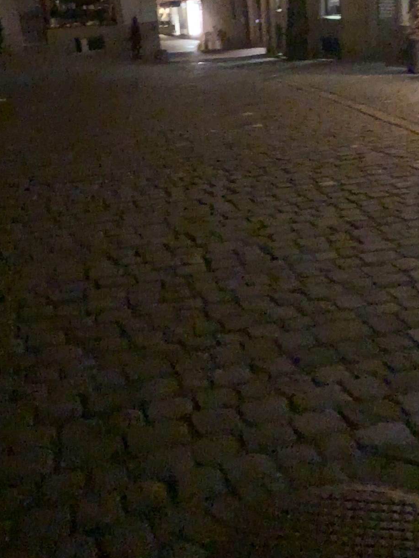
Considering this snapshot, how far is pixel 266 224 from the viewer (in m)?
4.02

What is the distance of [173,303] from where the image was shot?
10.2ft

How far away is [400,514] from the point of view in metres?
1.84

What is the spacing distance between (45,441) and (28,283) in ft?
4.34

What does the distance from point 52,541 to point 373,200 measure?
298 cm

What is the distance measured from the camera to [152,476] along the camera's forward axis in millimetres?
2044

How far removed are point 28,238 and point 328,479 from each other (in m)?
2.57

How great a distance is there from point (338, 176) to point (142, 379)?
2.78 meters

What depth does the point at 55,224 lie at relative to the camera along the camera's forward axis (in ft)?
14.0

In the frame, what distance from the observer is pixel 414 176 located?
4.72 m

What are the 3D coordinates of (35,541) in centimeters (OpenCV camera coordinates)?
(-42, 64, 187)

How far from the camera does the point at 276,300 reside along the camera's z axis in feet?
10.0

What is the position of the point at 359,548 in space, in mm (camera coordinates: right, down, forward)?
(350, 626, 1745)

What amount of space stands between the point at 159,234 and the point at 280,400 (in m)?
1.82

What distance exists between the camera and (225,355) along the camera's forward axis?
8.69 feet

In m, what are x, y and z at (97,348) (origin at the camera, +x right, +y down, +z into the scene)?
(-0.42, 0.26, 2.79)

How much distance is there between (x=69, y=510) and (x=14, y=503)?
156mm

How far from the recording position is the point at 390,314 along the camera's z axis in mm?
2857
